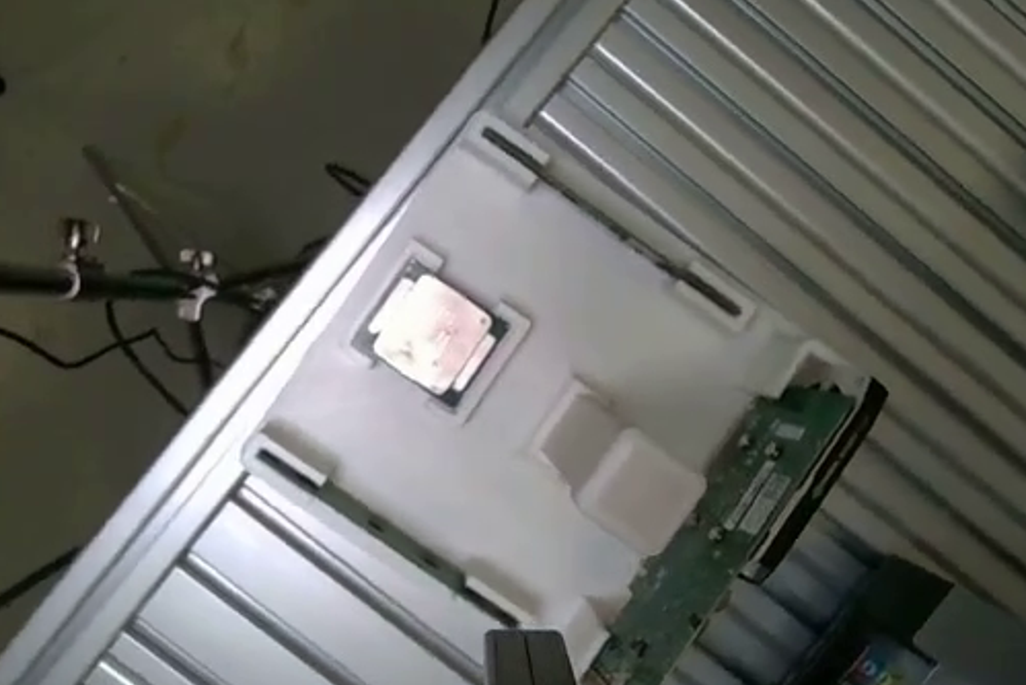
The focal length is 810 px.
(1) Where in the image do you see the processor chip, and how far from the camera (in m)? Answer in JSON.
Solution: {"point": [430, 332], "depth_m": 0.349}
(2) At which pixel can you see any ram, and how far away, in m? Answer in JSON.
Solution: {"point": [683, 577], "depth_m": 0.322}
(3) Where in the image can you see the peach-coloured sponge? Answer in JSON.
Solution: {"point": null}
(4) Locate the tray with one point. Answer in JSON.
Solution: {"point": [591, 344]}
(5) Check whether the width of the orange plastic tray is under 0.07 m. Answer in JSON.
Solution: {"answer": null}
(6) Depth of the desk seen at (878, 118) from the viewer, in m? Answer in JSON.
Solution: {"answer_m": 0.376}
